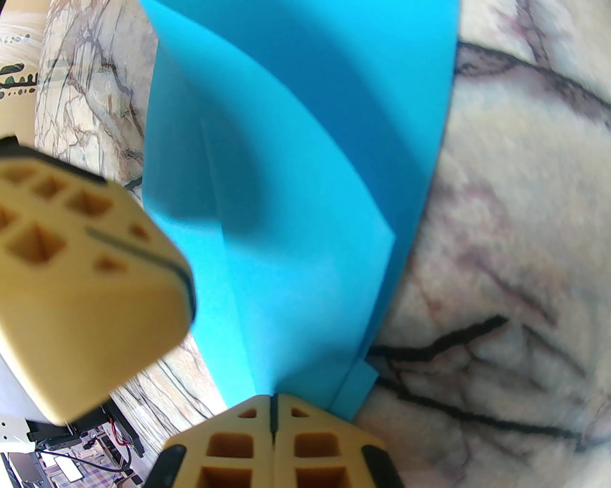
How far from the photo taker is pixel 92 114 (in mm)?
147

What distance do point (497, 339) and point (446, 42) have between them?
5.3 cm

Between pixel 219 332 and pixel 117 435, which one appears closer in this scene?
pixel 219 332

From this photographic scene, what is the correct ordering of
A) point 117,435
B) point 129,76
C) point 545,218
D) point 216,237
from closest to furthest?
1. point 545,218
2. point 216,237
3. point 129,76
4. point 117,435

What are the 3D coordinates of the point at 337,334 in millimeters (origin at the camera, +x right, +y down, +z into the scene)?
(13, 19, 68)

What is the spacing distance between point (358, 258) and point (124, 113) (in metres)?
0.117

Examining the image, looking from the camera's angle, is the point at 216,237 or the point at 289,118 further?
the point at 216,237

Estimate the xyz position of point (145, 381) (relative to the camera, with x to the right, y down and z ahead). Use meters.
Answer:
(-0.090, 0.092, 0.191)

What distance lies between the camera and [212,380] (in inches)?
4.68

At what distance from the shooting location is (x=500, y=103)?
0.037m

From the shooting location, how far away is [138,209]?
6.7 cm

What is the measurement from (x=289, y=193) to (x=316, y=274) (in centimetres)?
1.8

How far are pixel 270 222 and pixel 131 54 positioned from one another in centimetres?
10.3

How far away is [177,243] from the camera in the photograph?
10.3cm

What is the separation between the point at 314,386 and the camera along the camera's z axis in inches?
3.02

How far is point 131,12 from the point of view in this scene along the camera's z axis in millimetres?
100

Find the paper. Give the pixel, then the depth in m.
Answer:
(310, 190), 0.062 m

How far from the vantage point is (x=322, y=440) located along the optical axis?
0.225 feet
